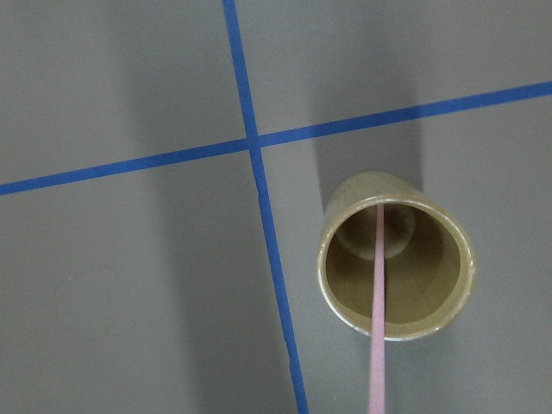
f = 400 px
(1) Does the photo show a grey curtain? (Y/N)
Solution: N.
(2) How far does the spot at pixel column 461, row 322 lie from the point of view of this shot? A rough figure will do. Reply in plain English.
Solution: Estimated at 0.34 m.
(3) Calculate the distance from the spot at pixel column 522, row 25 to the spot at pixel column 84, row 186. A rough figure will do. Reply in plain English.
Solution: About 0.38 m apart.
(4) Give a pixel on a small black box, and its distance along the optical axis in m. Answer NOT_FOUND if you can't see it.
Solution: NOT_FOUND
